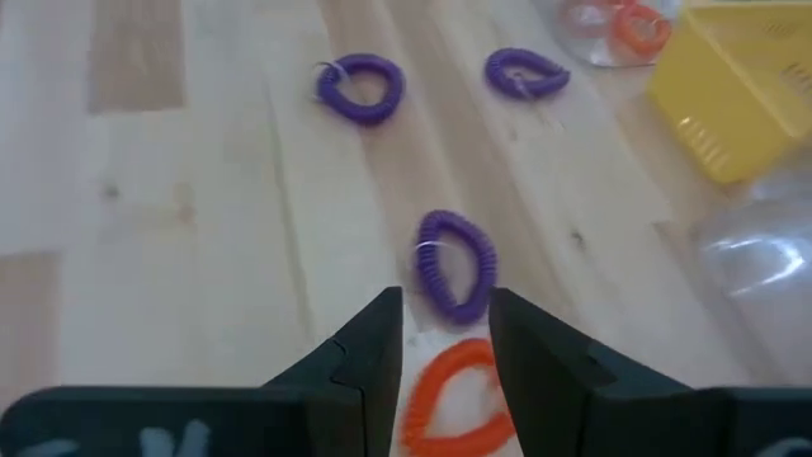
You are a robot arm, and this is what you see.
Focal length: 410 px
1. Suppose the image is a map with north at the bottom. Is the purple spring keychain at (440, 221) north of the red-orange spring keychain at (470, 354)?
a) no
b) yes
a) no
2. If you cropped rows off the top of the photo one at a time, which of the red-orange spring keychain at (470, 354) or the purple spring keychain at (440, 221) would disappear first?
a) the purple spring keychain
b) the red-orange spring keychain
a) the purple spring keychain
